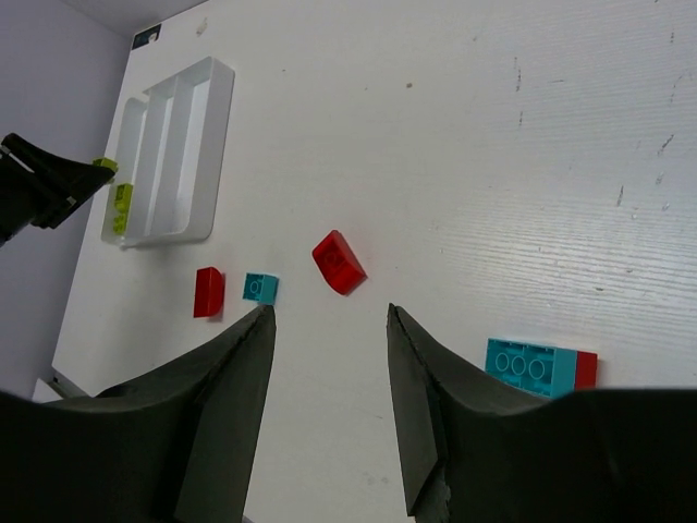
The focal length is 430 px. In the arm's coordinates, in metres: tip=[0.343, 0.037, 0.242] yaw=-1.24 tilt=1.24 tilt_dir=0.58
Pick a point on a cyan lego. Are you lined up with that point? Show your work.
Cyan lego: pixel (542, 371)
Spot straight below the gripper: (505, 354)
Gap right in the picture: about 0.028 m
Gap up in the picture: about -0.013 m
Picture right, in the arm's axes = (cos(yaw), sin(yaw)) = (cos(-1.24), sin(-1.24)) = (0.325, -0.946)
Picture up, in the arm's axes = (-sin(yaw), cos(yaw)) = (0.946, 0.325)
Move = gap right * picture right + gap up * picture up = 0.028 * (0.325, -0.946) + (-0.013) * (0.946, 0.325) = (-0.003, -0.031) m
Goal = tip + move = (0.343, 0.037) + (-0.003, -0.031) = (0.340, 0.006) m
Distance to move = sqrt((-0.003)^2 + (-0.031)^2) = 0.031 m
Lined up (within 0.02 m)? 0.031 >= 0.02, so no
